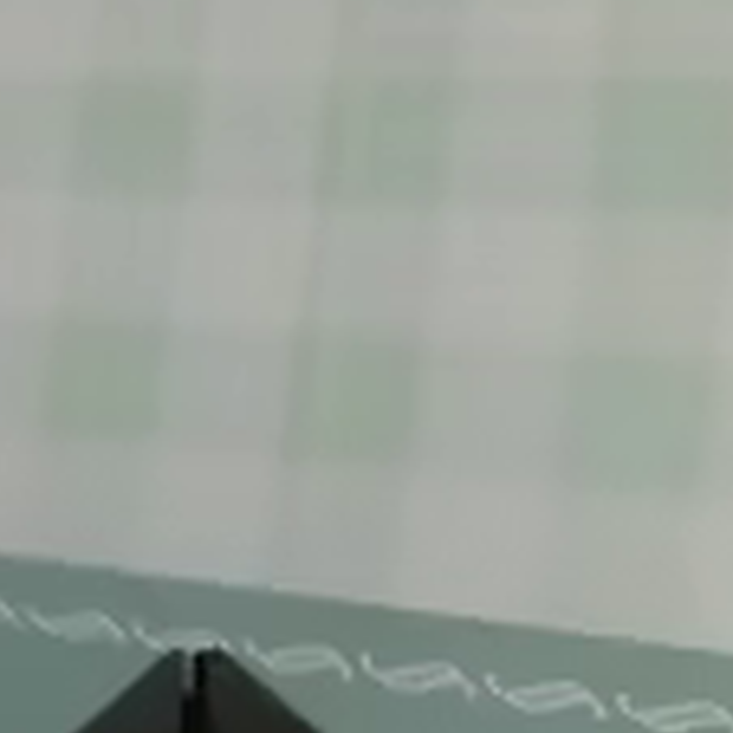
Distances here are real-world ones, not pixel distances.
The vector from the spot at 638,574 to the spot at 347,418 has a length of 9.3 centimetres.
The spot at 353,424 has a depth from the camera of 44.1 centimetres.
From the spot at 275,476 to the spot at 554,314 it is 9.4 centimetres.
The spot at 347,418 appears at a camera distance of 44.2 centimetres.
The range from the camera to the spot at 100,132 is 47.5 centimetres.
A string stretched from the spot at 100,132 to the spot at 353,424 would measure 12.8 centimetres.
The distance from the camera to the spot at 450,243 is 44.1 centimetres.
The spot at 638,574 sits 41.8 centimetres from the camera.
